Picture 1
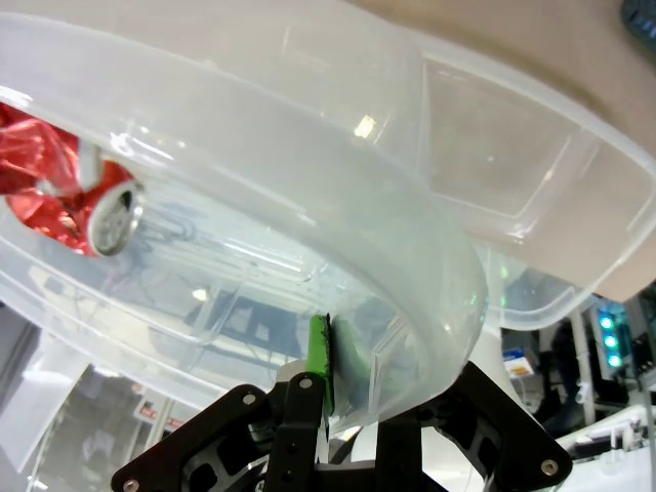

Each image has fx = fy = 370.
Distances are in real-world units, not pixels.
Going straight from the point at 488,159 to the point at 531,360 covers 145 cm.
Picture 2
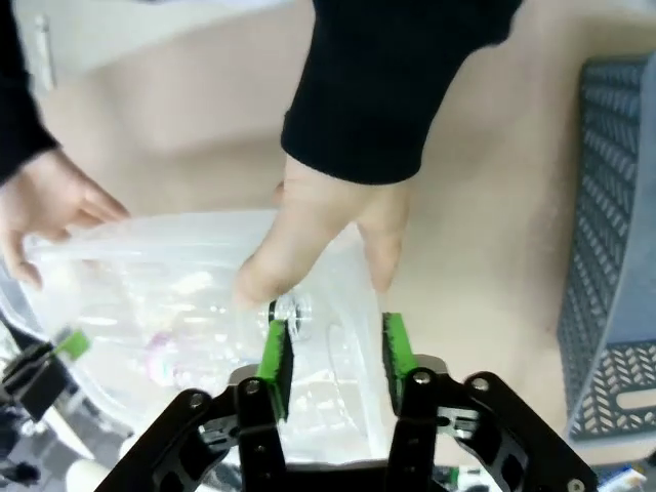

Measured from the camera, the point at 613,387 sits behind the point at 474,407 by 17 cm.
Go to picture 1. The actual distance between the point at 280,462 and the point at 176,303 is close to 17 cm.
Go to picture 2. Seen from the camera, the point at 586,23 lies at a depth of 20 cm.
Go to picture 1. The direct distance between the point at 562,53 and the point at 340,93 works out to 18 cm.
